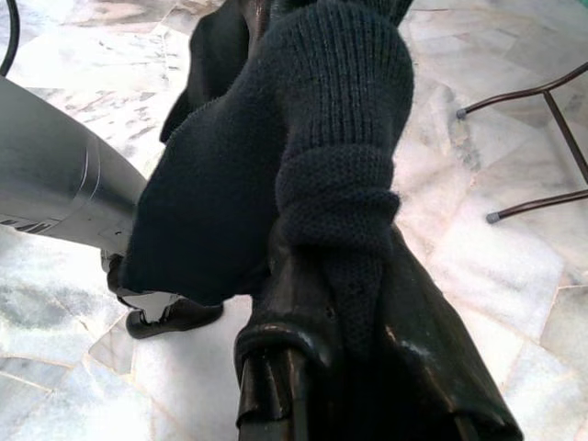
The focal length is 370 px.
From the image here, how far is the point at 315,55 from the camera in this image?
0.219 ft

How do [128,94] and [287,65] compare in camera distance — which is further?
[128,94]

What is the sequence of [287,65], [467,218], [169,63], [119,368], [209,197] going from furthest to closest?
[169,63] → [467,218] → [119,368] → [209,197] → [287,65]

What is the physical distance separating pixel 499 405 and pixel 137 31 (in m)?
1.492

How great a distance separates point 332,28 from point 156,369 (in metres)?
0.762

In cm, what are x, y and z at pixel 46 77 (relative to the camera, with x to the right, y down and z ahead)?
(-75.5, -41.5, 111.6)

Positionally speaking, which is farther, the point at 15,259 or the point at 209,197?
the point at 15,259

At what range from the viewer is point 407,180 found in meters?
0.997

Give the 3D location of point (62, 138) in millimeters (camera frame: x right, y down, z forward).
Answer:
(-160, -52, 253)

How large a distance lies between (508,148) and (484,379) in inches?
46.94

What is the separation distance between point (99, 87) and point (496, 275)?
3.967ft

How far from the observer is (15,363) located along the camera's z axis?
690 millimetres

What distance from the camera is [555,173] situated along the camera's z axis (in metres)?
1.028

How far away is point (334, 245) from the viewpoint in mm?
60

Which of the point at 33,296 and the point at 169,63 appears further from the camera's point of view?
the point at 169,63

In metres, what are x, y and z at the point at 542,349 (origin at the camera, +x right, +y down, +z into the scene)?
(0.525, 0.287, 0.781)

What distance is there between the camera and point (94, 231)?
1.034ft

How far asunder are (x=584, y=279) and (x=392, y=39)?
3.483ft

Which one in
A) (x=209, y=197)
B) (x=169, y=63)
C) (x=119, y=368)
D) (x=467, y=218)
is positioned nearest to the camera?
(x=209, y=197)

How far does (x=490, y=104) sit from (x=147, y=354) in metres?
1.109

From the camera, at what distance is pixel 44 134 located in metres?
0.240

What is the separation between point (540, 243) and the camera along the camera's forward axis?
0.914 metres

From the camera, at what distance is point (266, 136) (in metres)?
0.090
